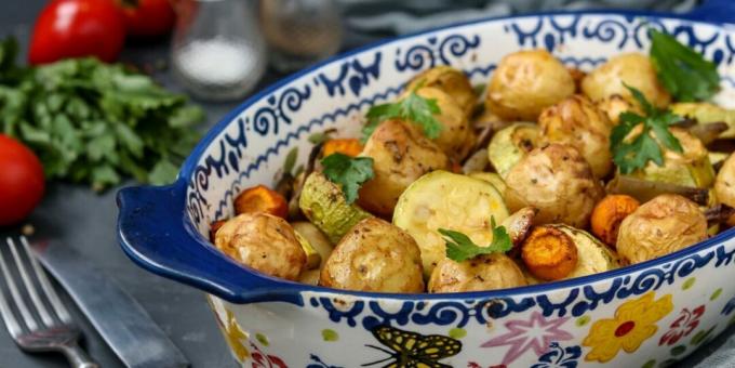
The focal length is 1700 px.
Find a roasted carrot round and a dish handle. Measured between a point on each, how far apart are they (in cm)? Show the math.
Roasted carrot round: pixel (549, 253), depth ≈ 72.9 cm
Dish handle: pixel (188, 249), depth ≈ 68.1 cm
Offset in the image plane ≈ 15.0 cm
Depth offset = 72.9 - 68.1 = 4.8 cm
Straight-line distance = sqrt(offset in the image plane^2 + depth offset^2) = sqrt(15.0^2 + 4.8^2) = 15.7 cm
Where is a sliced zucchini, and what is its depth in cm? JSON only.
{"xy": [448, 212], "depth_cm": 75.7}
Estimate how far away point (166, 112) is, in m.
1.02
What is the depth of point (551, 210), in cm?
76.5
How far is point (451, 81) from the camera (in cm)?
88.2
